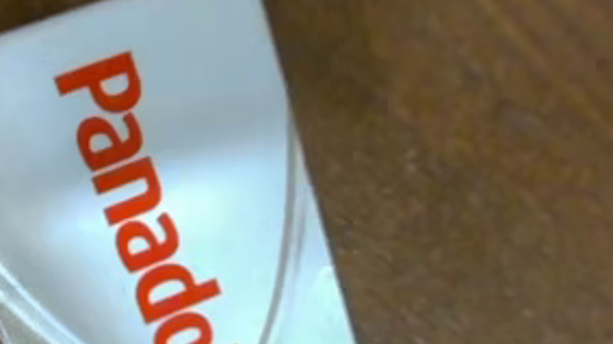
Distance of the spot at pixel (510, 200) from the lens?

0.152 meters from the camera.

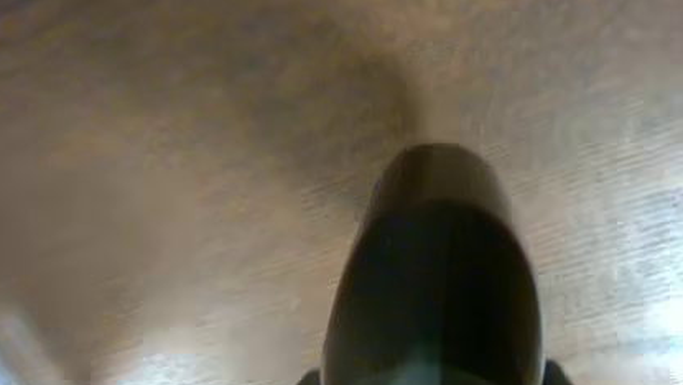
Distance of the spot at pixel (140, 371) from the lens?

0.208 meters from the camera.

